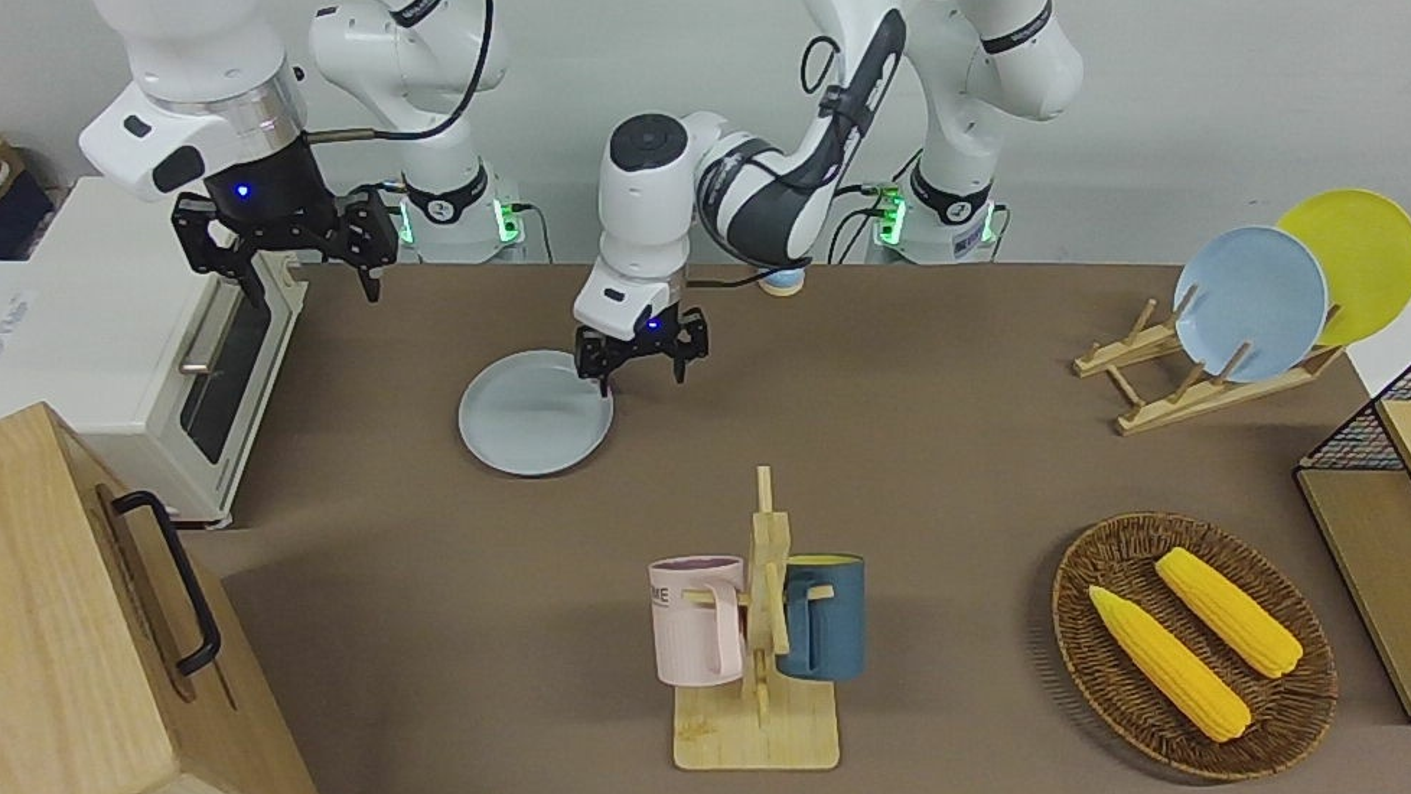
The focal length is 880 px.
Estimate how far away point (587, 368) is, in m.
0.98
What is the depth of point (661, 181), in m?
0.77
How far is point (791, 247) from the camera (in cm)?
82.0
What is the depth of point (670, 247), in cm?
83.5
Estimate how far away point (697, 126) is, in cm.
81.5
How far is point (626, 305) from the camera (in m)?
0.85
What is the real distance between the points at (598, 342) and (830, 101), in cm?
34.9
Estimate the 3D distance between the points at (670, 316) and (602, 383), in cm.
13.7
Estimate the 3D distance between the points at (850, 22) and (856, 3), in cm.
1.6
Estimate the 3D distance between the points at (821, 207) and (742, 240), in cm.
8.1
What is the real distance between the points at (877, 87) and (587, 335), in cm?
38.6
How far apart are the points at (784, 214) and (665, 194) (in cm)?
10.8
